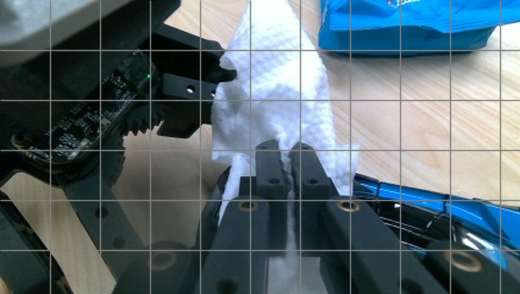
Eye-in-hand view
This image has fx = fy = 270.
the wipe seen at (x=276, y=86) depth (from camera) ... 9 centimeters.
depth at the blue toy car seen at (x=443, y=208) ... 10 centimeters.
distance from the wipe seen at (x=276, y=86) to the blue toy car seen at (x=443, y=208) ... 8 centimeters.
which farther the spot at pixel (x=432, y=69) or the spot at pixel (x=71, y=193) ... The spot at pixel (x=432, y=69).
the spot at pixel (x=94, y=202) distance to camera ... 8 centimeters.
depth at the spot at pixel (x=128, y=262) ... 8 centimeters.
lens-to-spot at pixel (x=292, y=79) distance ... 9 centimeters.
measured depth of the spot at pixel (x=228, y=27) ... 26 centimeters.
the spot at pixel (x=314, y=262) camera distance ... 8 centimeters.
